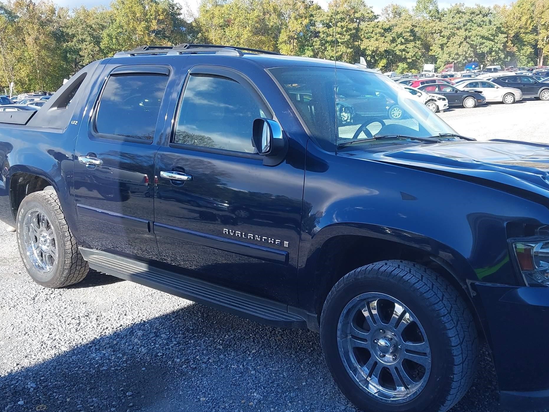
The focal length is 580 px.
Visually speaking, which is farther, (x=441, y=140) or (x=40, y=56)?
(x=40, y=56)

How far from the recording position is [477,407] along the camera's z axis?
3.12 metres

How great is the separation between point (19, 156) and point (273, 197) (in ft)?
9.26

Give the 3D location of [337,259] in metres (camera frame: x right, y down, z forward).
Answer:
(0.35, 0.30, 3.25)

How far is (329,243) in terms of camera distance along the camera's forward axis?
3147mm

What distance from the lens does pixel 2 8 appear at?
4723cm

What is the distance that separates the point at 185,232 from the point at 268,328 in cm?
103

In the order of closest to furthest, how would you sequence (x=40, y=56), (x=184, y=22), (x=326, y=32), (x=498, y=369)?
(x=498, y=369) → (x=326, y=32) → (x=40, y=56) → (x=184, y=22)

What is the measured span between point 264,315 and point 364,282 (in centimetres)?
79

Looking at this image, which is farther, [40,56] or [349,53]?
[40,56]

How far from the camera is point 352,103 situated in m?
3.87

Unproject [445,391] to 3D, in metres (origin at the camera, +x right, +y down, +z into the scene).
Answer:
(0.82, 0.89, 2.70)

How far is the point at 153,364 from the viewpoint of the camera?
3765mm

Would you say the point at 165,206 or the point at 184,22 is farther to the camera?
the point at 184,22

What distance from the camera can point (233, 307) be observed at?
3.60 m

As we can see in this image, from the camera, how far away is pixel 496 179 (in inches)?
105

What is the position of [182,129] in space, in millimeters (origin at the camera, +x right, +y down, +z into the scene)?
(-593, -495, 3880)

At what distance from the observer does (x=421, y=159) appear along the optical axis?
3.08 m

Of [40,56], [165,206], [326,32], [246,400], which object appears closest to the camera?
[246,400]

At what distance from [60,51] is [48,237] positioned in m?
46.2

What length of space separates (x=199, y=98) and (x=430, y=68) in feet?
164

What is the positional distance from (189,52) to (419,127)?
171 centimetres

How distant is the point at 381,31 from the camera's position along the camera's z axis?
44814mm
